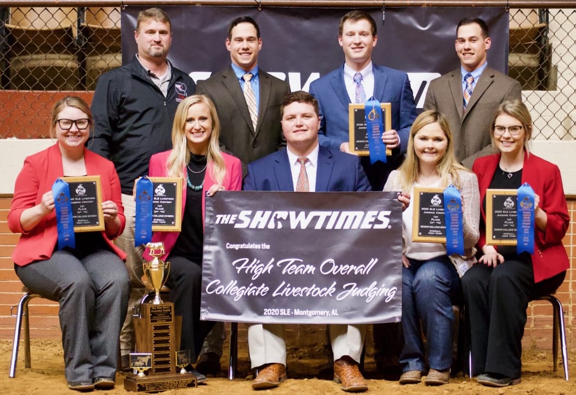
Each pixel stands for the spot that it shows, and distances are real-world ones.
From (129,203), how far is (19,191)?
0.81m

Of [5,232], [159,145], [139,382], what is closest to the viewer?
[139,382]

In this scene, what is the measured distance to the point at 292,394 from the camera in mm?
4082

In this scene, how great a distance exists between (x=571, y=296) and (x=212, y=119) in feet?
10.0

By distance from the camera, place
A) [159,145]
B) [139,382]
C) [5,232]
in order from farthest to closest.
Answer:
[5,232], [159,145], [139,382]

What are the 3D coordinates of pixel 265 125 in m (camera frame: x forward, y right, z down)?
(5.20, -0.15, -0.48)

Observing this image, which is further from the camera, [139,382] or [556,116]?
[556,116]

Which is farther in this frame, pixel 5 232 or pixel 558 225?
pixel 5 232

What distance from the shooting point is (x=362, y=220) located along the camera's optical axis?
14.4 ft

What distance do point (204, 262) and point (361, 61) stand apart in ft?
5.75

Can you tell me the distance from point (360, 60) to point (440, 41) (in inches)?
30.4

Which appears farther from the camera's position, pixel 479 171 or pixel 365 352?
pixel 365 352

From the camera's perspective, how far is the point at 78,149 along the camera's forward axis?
454 cm

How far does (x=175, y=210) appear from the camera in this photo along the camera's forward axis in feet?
14.5

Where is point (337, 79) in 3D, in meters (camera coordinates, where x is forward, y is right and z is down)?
(5.19, 0.33, -0.78)

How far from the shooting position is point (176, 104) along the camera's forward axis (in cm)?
518

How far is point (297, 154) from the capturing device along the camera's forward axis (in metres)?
4.71

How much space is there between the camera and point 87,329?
13.9ft

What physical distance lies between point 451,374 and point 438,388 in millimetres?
490

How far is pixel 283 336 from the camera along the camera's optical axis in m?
4.45

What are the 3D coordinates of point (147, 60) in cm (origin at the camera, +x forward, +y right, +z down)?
(522, -94, -92)

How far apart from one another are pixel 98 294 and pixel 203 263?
0.60 meters

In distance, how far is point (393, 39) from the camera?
5.60 metres
